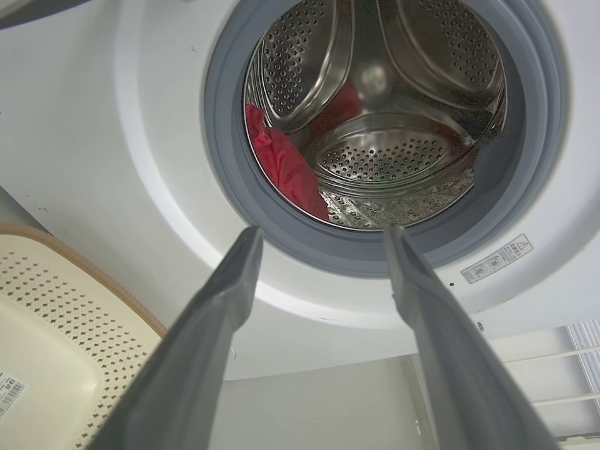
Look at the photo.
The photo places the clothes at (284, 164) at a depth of 55 cm.
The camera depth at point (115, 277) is 49 cm.
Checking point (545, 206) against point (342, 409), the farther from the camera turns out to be point (342, 409).
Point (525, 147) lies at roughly 26 cm from the camera.
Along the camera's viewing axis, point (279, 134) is 58 cm out.
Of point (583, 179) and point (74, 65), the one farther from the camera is point (74, 65).
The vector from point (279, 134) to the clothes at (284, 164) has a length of 7 cm.
